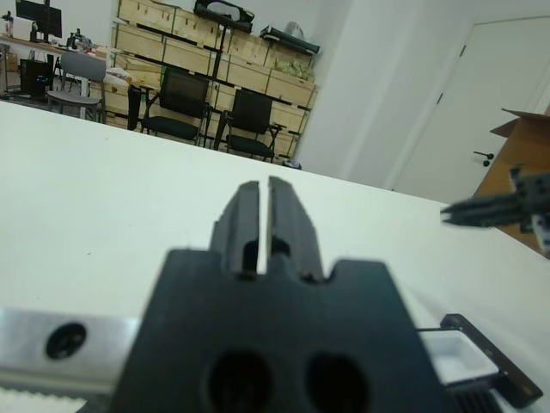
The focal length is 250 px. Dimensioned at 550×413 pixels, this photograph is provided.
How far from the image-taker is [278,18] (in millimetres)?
3412

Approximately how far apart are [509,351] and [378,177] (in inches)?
130.98

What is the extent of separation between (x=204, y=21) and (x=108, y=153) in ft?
11.55

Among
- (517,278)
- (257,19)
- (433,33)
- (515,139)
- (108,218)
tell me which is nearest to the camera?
(108,218)

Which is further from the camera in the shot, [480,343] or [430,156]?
[430,156]

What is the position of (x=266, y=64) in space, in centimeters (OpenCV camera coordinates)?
(5.9, -189.7, 335.4)

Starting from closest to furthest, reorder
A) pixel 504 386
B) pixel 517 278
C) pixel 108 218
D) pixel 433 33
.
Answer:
pixel 504 386 → pixel 108 218 → pixel 517 278 → pixel 433 33

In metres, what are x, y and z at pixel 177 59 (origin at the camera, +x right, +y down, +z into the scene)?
(-1.103, -1.927, 3.282)

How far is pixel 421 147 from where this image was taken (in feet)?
9.71

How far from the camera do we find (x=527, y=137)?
1.68 m

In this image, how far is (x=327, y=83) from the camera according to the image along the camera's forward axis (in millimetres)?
2998

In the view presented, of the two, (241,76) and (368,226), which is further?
(241,76)

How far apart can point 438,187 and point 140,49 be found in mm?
3912

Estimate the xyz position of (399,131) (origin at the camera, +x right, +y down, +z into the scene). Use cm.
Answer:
(167.1, -94.1, 309.2)

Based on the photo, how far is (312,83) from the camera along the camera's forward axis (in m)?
3.24

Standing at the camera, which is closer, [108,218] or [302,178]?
[108,218]

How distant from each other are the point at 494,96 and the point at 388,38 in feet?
4.12

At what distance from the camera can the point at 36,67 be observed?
3.25 metres

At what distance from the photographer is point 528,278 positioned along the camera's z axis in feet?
1.55

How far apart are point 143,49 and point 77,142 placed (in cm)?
356.8

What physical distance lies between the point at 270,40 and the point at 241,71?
56.6 cm

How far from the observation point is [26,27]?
2.68 meters

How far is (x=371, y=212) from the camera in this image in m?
0.58
